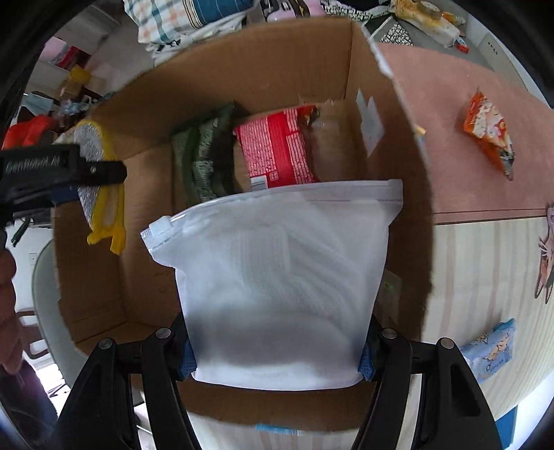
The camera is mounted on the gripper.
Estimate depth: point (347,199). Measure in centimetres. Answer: 8.6 centimetres
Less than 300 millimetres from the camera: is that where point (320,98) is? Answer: Yes
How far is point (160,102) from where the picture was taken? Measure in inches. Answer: 5.5 inches
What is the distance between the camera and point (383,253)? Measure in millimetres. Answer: 85 millimetres
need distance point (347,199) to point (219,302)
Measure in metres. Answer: 0.070 metres
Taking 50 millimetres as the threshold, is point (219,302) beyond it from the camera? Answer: Yes
